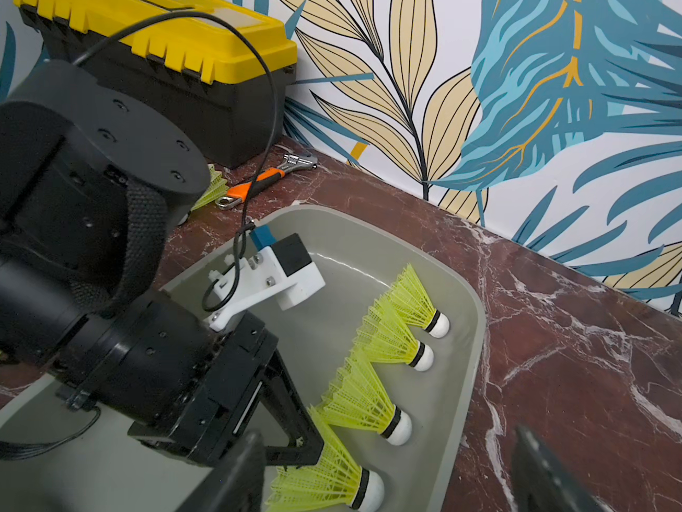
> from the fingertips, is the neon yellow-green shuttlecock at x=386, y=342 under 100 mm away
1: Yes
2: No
2
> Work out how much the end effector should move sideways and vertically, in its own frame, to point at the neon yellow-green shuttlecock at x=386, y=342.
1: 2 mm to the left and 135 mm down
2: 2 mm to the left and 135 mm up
1
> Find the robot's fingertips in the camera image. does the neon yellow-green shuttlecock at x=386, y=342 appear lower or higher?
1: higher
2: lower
1
